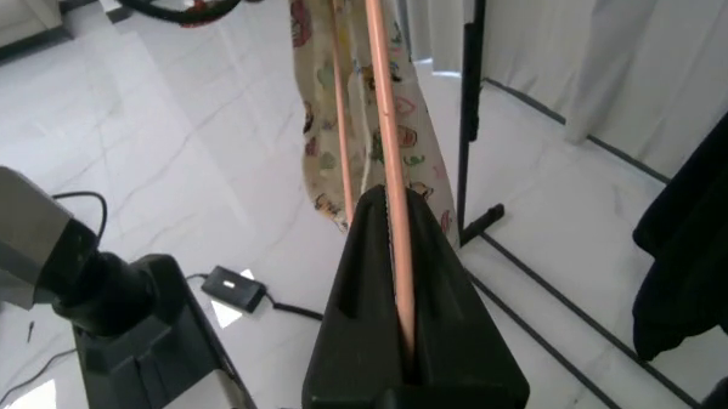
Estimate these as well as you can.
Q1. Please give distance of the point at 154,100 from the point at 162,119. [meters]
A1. 0.236 meters

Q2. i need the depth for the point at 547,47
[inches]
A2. 59.9 inches

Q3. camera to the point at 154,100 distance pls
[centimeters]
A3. 221.6 centimeters

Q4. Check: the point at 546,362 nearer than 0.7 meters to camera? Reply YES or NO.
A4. NO

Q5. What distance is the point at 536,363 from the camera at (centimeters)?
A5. 104.7 centimeters

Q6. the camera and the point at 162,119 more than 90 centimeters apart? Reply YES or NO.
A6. YES

